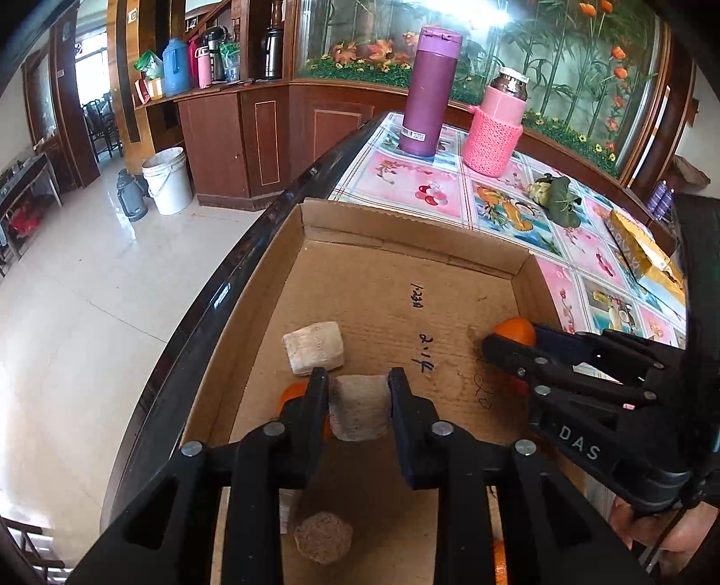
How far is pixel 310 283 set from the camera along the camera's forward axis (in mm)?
201

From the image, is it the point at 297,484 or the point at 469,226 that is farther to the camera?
the point at 469,226

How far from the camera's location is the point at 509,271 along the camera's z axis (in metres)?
0.223

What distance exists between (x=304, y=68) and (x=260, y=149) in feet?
1.577

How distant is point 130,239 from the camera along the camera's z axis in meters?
1.256

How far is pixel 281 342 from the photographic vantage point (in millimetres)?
169

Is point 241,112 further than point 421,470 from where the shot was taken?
Yes

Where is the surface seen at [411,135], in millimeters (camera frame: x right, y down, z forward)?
(82, -258, 366)

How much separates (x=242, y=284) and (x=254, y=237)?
57 millimetres

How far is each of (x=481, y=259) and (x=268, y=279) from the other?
0.566 ft

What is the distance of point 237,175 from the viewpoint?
4.152 ft

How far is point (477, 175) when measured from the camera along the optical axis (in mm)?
372

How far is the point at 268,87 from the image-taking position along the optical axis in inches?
37.17

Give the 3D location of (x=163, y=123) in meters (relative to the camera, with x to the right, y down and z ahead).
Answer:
(-1.277, -1.174, 1.179)

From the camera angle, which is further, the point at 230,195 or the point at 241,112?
the point at 230,195

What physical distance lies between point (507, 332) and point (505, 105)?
0.349m

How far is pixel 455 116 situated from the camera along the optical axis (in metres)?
0.953

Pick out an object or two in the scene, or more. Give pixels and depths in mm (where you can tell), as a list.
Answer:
- pale beige fruit chunk [358,407]: 116 mm
- orange [288,396]
- cardboard tray [405,234]: 217 mm
- floor [68,293]
- yellow box [644,252]
